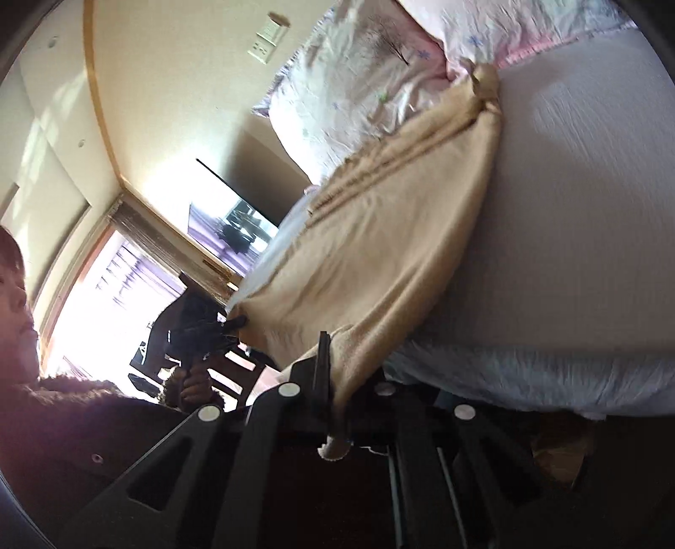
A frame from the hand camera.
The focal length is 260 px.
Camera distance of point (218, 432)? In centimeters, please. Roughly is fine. Around 6 centimeters.
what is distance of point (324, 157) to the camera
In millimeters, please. Roughly 661 millimeters from the viewpoint.
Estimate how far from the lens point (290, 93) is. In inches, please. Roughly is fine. Point (290, 93) sits about 23 inches away.
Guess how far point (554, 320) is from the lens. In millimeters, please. Roughly 81 millimeters from the viewpoint.
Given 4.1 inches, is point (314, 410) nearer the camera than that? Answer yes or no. Yes
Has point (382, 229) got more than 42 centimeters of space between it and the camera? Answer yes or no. No
